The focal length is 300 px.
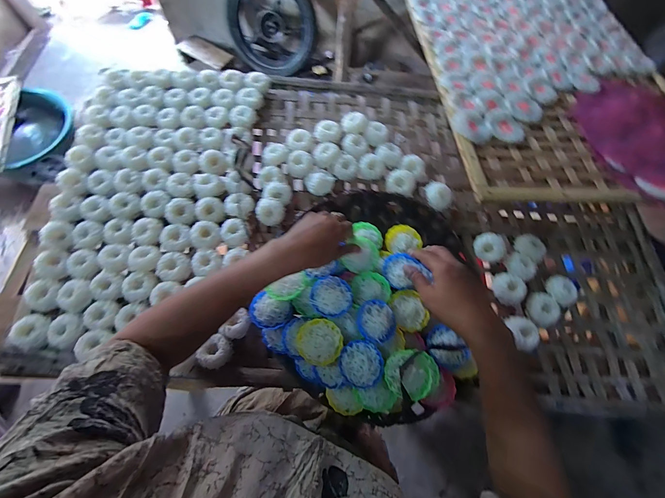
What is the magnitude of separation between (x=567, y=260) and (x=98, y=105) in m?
0.987

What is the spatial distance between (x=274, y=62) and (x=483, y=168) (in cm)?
200.4

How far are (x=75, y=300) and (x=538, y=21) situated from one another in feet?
4.046

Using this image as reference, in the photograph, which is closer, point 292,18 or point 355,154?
point 355,154

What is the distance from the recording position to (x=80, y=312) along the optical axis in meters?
0.465

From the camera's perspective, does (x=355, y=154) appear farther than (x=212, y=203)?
Yes

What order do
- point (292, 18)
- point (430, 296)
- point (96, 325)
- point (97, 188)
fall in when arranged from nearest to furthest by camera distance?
point (430, 296), point (96, 325), point (97, 188), point (292, 18)

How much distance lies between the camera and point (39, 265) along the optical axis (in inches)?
19.24

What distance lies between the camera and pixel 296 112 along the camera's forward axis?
642 mm

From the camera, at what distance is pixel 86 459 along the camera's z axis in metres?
0.190

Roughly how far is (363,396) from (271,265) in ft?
0.712

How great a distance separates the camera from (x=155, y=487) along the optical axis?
20.8 centimetres

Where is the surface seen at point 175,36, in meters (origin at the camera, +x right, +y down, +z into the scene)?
(-1.097, -1.487, 2.069)

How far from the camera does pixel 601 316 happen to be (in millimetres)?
531

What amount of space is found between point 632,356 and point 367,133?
2.007 feet

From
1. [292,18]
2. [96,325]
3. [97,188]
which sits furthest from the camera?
[292,18]

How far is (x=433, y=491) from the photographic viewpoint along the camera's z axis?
1.191 meters

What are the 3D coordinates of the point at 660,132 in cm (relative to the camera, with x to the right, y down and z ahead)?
(71.0, -25.3, 64.0)

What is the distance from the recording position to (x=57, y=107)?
5.596ft

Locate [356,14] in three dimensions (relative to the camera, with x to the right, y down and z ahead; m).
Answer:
(0.138, -1.317, 1.662)

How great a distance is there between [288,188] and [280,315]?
0.245 meters

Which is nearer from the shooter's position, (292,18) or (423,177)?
(423,177)

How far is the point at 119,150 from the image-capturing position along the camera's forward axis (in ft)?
1.888
